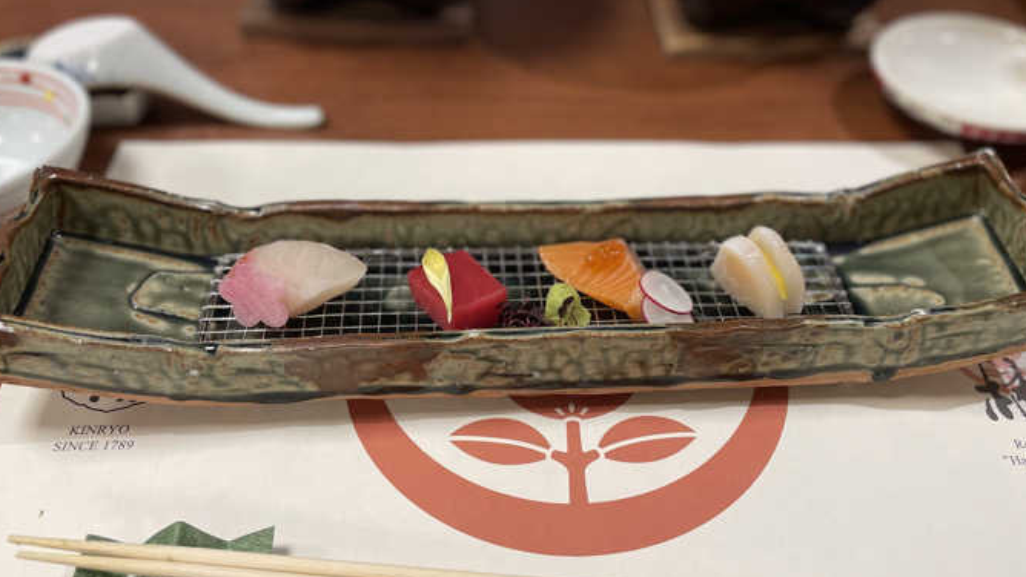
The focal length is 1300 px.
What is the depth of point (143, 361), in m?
0.42
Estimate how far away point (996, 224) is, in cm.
49.8
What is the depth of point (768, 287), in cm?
45.3
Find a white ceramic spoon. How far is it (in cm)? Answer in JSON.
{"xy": [155, 72], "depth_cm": 55.8}
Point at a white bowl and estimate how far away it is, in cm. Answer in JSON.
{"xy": [982, 77], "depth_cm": 60.5}
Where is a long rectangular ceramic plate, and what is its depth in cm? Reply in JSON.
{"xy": [372, 336], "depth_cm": 43.1}
